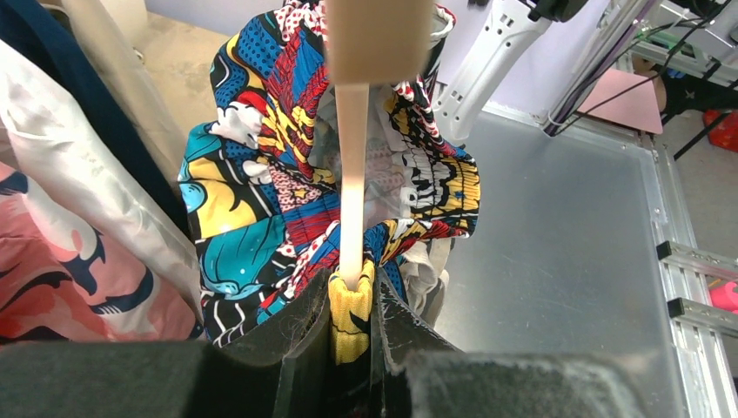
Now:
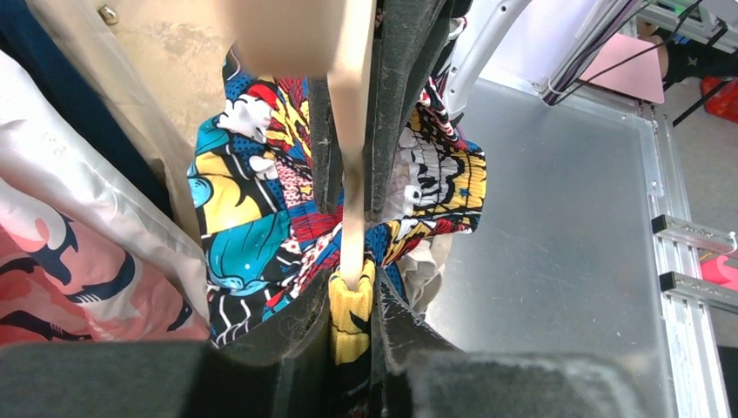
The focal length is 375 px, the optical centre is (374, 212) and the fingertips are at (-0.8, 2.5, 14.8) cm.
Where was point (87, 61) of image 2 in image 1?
[125, 93]
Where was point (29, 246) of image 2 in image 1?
[64, 256]
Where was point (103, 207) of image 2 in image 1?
[129, 223]
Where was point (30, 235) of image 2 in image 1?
[66, 245]
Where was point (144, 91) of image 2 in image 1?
[170, 120]
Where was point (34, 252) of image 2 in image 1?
[67, 262]
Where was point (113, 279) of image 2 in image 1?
[133, 292]
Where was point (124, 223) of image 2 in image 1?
[147, 239]
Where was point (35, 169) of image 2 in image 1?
[75, 186]
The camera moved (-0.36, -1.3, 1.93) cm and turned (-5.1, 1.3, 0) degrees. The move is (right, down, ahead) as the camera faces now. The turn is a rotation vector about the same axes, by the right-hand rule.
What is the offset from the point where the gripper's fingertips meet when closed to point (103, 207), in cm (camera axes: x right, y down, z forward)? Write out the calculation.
Match in image 1: (129, 223)
Lens distortion: small
Without the rotation = (129, 223) rotated by (5.1, -1.3, 0) degrees = (116, 190)
Shift in y = 190 - 207 = -17 px
Pixels from centre = 190 - 212 = -22 px
Depth = (focal length * move down - pixels from centre * move ahead) / shift = (375 * (-1.3) - (-22) * 1.93) / (-17) = (-487.5 - (-42.46)) / (-17) = -445.04 / (-17) = 26.2 cm
Right of the camera: about -19.2 cm
Down from the camera: about -0.3 cm
From the fingertips = (right, down, depth) - fingertips = (-19.2, -0.3, 26.2) - (-0.8, 2.5, 14.8) = (-18.4, -2.8, 11.4) cm
Between the fingers? no
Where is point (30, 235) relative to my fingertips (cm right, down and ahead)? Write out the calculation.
Match in image 1: (66, 245)
Lens distortion: small
Without the rotation = (66, 245) rotated by (5.1, -1.3, 0) degrees = (53, 212)
Shift in x = 53 - 30 = 23 px
Pixels from centre = 53 - 374 = -321 px
Depth = (focal length * move right - pixels from centre * move ahead) / shift = (375 * (-0.36) - (-321) * 1.93) / 23 = (-135 - (-619.53)) / 23 = 484.53 / 23 = 21.1 cm
Right of the camera: about -19.6 cm
Down from the camera: about 1.3 cm
From the fingertips = (right, down, depth) - fingertips = (-19.6, 1.3, 21.1) - (-0.8, 2.5, 14.8) = (-18.8, -1.2, 6.3) cm
Between the fingers? no
